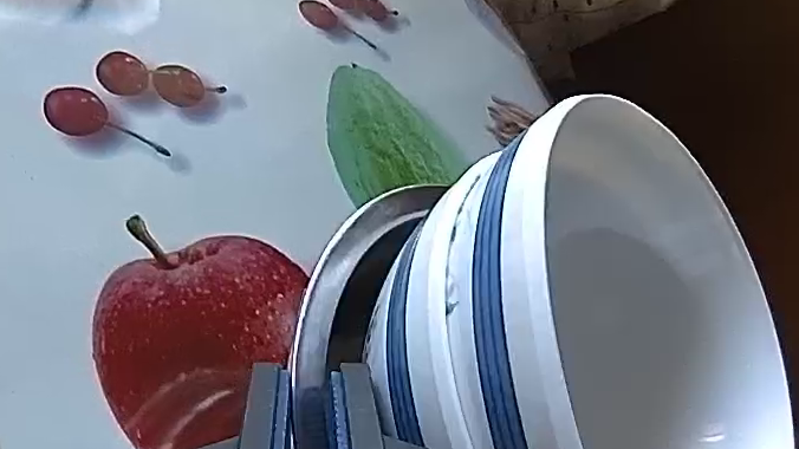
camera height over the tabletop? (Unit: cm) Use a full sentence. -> The camera is 16 centimeters above the tabletop.
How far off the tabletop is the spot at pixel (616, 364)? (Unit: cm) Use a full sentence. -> Relative to the tabletop, the height of the spot at pixel (616, 364) is 8 centimeters.
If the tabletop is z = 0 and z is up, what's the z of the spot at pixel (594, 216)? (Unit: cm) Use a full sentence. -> Relative to the tabletop, the height of the spot at pixel (594, 216) is 10 centimeters.
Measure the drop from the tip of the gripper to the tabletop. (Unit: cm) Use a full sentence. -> The fingertips are 6 centimeters off the tabletop.
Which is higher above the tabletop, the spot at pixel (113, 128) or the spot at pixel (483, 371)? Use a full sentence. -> Of the spot at pixel (113, 128) and the spot at pixel (483, 371), the spot at pixel (483, 371) is higher.
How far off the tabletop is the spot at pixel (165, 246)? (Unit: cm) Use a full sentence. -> Measured up from the tabletop, the spot at pixel (165, 246) is at 0 centimeters.
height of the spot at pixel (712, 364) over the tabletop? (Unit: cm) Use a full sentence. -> Relative to the tabletop, the height of the spot at pixel (712, 364) is 10 centimeters.
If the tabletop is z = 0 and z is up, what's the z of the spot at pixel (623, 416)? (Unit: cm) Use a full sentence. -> The spot at pixel (623, 416) is 8 centimeters above the tabletop.
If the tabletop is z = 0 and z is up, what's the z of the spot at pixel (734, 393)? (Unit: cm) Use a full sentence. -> The spot at pixel (734, 393) is 10 centimeters above the tabletop.
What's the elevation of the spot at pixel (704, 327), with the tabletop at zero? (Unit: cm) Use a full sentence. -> The spot at pixel (704, 327) is 10 centimeters above the tabletop.
